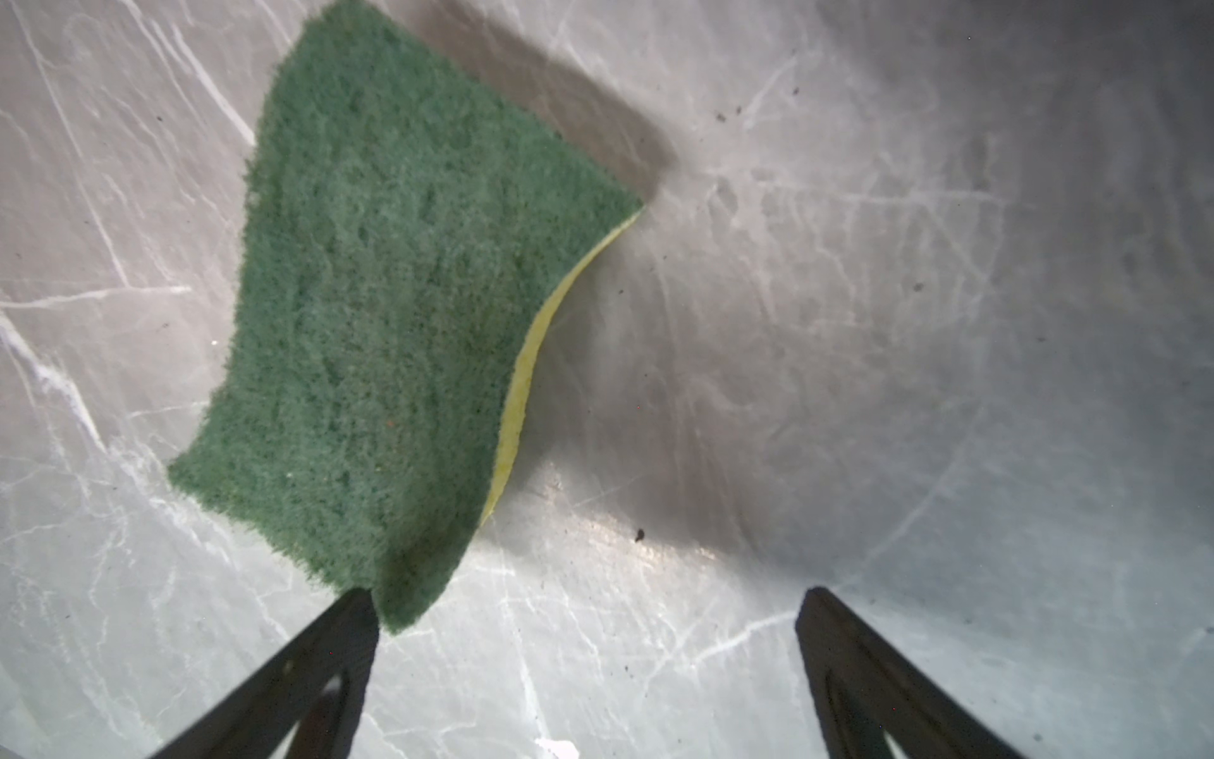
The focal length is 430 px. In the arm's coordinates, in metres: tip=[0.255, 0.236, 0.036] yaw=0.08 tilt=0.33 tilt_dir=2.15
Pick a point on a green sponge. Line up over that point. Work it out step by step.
Green sponge: pixel (427, 225)
Where the gripper would land: (602, 547)
Error right in the image ≈ -0.031 m
Error up in the image ≈ 0.077 m
Image right, in the arm's axes = (cos(yaw), sin(yaw)) = (cos(0.08), sin(0.08)) = (0.997, 0.080)
Image up, in the arm's axes = (-sin(yaw), cos(yaw)) = (-0.080, 0.997)
Move = error right × image right + error up × image up = -0.031 × (0.997, 0.080) + 0.077 × (-0.080, 0.997) = (-0.037, 0.074) m
New position = tip + move = (0.255, 0.236) + (-0.037, 0.074) = (0.218, 0.310) m
Distance to move = √((-0.037)² + 0.074²) = 0.083 m
Lined up before the move (within 0.02 m)? 0.083 ≥ 0.02, so no
